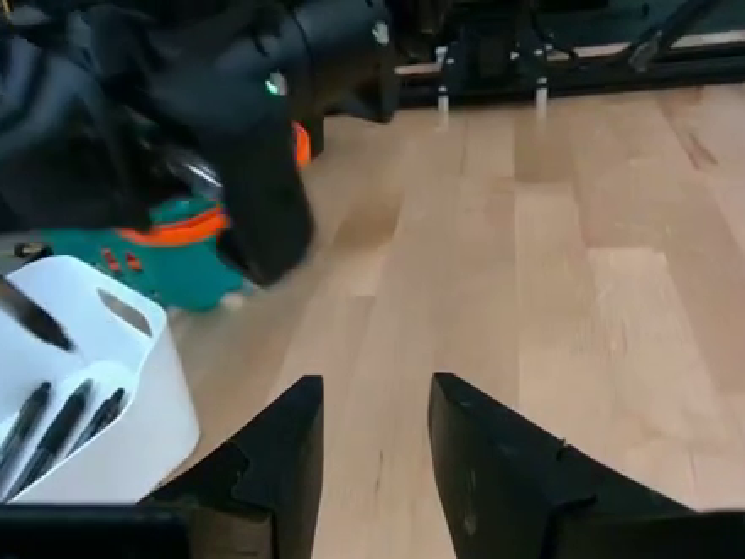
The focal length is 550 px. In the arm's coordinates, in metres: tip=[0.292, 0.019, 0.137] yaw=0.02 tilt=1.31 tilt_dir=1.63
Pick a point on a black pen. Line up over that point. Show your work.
Black pen: pixel (38, 401)
Where the gripper would land: below the image
Gap right in the image ≈ -0.217 m
Gap up in the image ≈ 0.168 m
Image right, in the arm's axes = (cos(yaw), sin(yaw)) = (cos(0.02), sin(0.02)) = (1.000, 0.020)
Image up, in the arm's axes = (-sin(yaw), cos(yaw)) = (-0.020, 1.000)
Move = gap right × image right + gap up × image up = -0.217 × (1.000, 0.020) + 0.168 × (-0.020, 1.000) = (-0.220, 0.164) m
Goal = tip + move = (0.292, 0.019) + (-0.220, 0.164) = (0.072, 0.183) m
Length of the move = √((-0.220)² + 0.164²) = 0.274 m
Lined up to begin with (within 0.02 m)? 0.274 ≥ 0.02, so no
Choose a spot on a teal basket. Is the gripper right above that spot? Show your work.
Teal basket: pixel (179, 276)
Where the gripper would land: below the image
Gap right in the image ≈ -0.129 m
Gap up in the image ≈ 0.241 m
Image right, in the arm's axes = (cos(yaw), sin(yaw)) = (cos(0.02), sin(0.02)) = (1.000, 0.020)
Image up, in the arm's axes = (-sin(yaw), cos(yaw)) = (-0.020, 1.000)
Move = gap right × image right + gap up × image up = -0.129 × (1.000, 0.020) + 0.241 × (-0.020, 1.000) = (-0.134, 0.238) m
Goal = tip + move = (0.292, 0.019) + (-0.134, 0.238) = (0.158, 0.257) m
Length of the move = √((-0.134)² + 0.238²) = 0.273 m
Lined up (within 0.02 m)? 0.273 ≥ 0.02, so no
